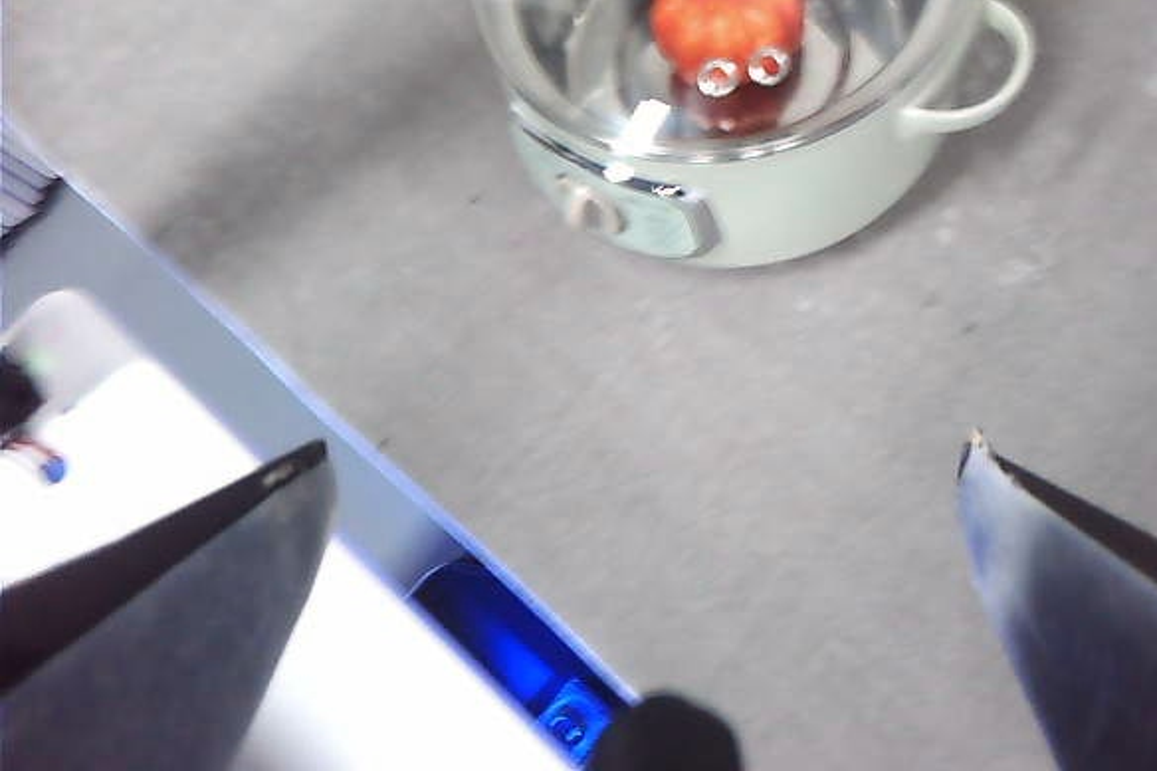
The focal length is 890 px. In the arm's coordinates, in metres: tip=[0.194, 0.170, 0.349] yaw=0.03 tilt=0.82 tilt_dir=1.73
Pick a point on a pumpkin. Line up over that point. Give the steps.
Pumpkin: pixel (728, 10)
Spot straight below the gripper: (732, 638)
Gap right in the picture ~ 0.010 m
Gap up in the picture ~ 0.282 m
Picture right, in the arm's axes = (cos(yaw), sin(yaw)) = (cos(0.03), sin(0.03)) = (1.000, 0.030)
Picture up, in the arm's axes = (-sin(yaw), cos(yaw)) = (-0.030, 1.000)
Move = gap right * picture right + gap up * picture up = 0.010 * (1.000, 0.030) + 0.282 * (-0.030, 1.000) = (0.002, 0.282) m
New position = tip + move = (0.194, 0.170) + (0.002, 0.282) = (0.196, 0.452) m
Distance to move = sqrt(0.002**2 + 0.282**2) = 0.282 m
Already lined up (within 0.02 m)? 0.282 >= 0.02, so no
